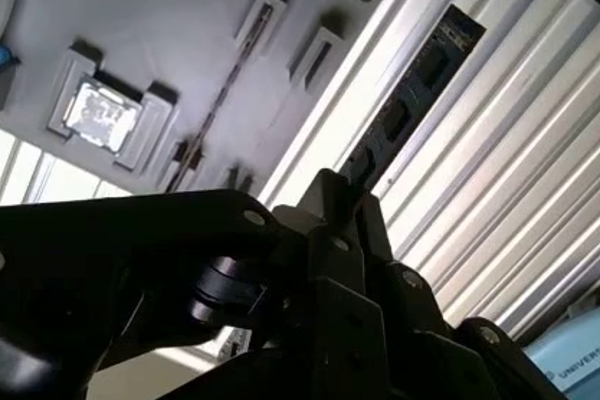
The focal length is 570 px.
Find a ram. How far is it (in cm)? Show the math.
Location: (413, 102)
Edges: (353, 183), (468, 16)
Apparent size = √((468 − 353)² + (183 − 16)²) = 203 px
Physical size ≈ 5.0 cm
Depth = focal length × physical size ÷ apparent size = 570 × 5.0 ÷ 203 = 14.0 cm
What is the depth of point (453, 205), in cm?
38.1
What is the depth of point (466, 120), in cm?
35.1
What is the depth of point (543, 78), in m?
0.34
